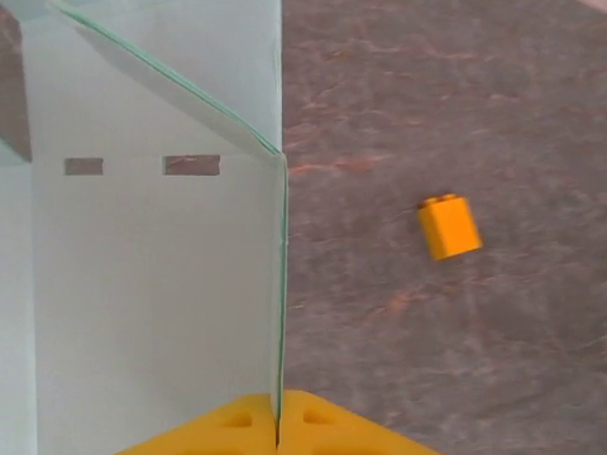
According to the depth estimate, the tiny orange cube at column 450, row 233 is 14 inches from the camera.
